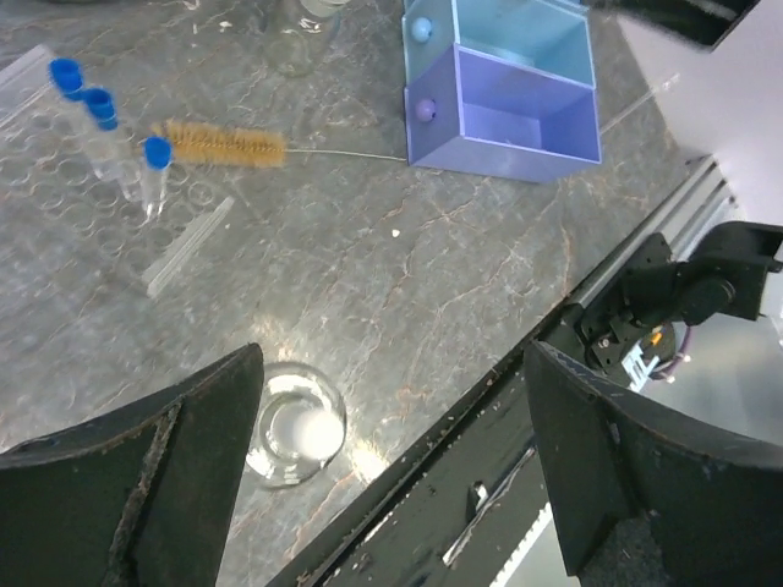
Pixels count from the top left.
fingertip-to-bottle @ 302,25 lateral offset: Left by 0.064 meters
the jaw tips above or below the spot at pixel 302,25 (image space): Below
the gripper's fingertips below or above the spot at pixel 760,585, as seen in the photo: Above
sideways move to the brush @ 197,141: Left by 0.130 meters
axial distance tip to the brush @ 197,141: 0.198 meters
